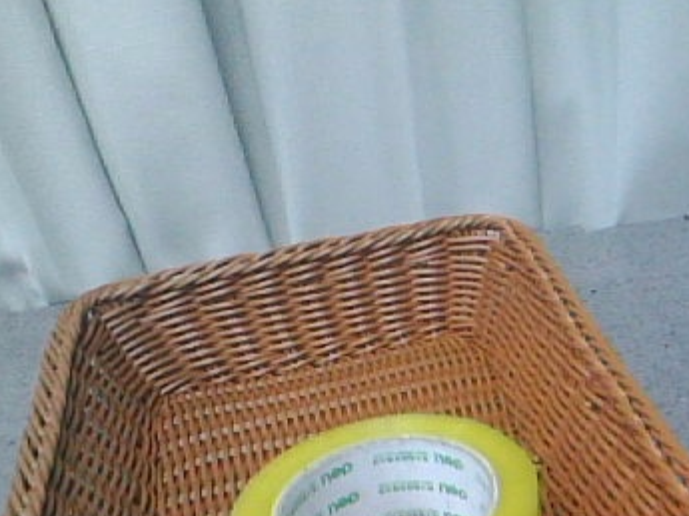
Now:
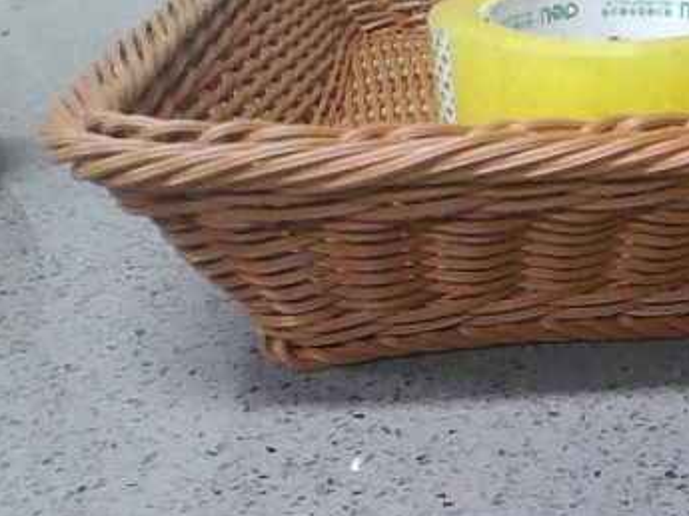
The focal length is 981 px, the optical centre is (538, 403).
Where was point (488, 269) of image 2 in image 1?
out of view
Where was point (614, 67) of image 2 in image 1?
out of view
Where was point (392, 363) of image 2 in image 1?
out of view
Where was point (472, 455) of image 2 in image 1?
out of view
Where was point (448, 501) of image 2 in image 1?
out of view
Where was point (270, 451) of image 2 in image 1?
out of view
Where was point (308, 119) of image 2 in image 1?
out of view
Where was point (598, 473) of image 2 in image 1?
out of view
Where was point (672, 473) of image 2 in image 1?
out of view
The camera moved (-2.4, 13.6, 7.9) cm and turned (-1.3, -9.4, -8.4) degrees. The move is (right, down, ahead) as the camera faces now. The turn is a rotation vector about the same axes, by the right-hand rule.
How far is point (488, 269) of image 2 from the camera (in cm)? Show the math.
In image 1: out of view, so can't triangulate
Estimated depth ≈ 22.3 cm
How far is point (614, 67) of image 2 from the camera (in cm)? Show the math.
In image 1: out of view, so can't triangulate
Estimated depth ≈ 23.8 cm
